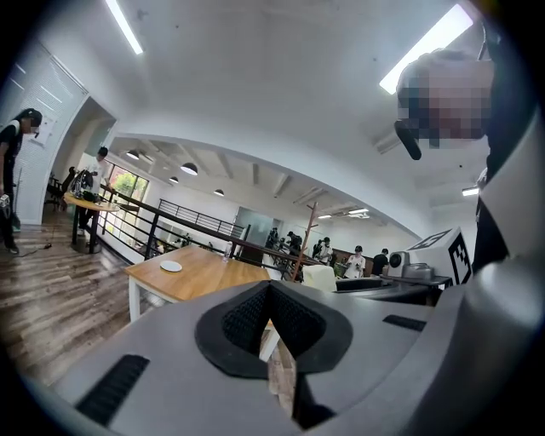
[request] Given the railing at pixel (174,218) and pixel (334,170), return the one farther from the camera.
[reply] pixel (334,170)
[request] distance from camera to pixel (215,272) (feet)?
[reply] 3.2 feet
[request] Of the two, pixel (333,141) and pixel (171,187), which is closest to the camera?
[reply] pixel (333,141)
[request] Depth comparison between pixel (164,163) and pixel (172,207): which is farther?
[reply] pixel (172,207)
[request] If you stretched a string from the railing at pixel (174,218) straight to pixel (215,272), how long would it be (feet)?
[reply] 3.8 feet
